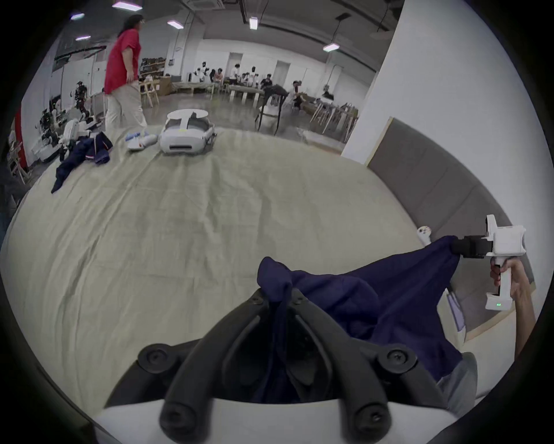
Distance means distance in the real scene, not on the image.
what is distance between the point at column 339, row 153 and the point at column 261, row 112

The estimated distance from the point at column 261, row 112 to the point at column 339, row 153 is 59.8 in.

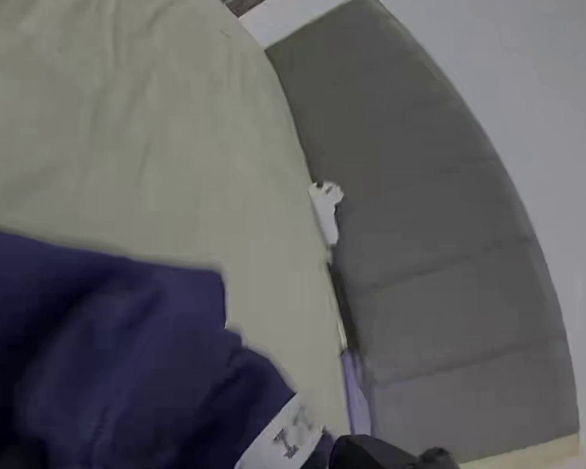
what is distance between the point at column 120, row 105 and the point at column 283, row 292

The estimated distance from the point at column 283, row 292 to the point at column 120, row 105 is 9.8 in.

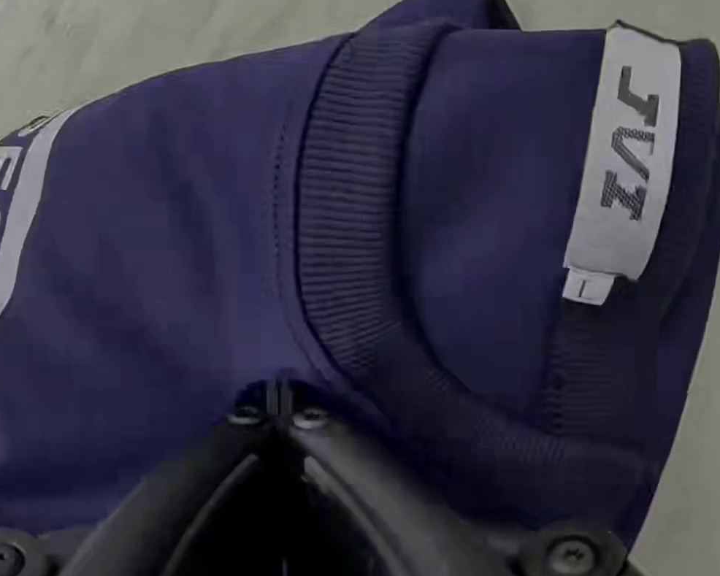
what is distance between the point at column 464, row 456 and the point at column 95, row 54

The estimated distance from the point at column 95, row 54 to the point at column 464, row 456 is 12.3 in.

